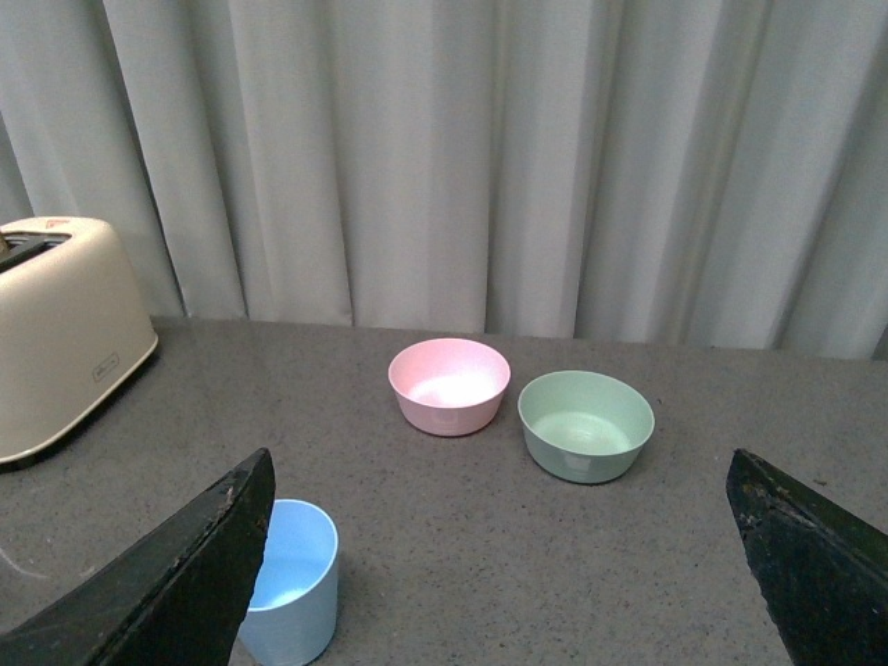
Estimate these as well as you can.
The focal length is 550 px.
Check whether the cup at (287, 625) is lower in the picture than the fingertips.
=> Yes
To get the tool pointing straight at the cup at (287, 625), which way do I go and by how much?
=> Left: 95 millimeters, down: 219 millimeters
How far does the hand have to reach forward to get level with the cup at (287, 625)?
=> Roughly 107 millimeters
